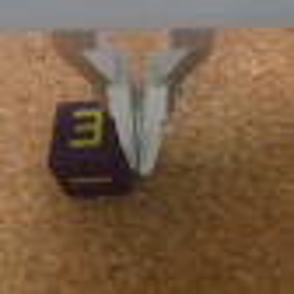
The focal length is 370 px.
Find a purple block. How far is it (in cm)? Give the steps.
Location: (85, 159)
Edges: (50, 148), (120, 148)
Span in the image = 120 - 50 = 70 px
Physical span: about 3.2 cm
Distance = focal length * physical span / span in the image = 370 * 3.2 / 70 = 16.9 cm
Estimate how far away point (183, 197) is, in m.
0.188
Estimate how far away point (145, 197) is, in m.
0.190
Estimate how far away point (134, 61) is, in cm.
24.3
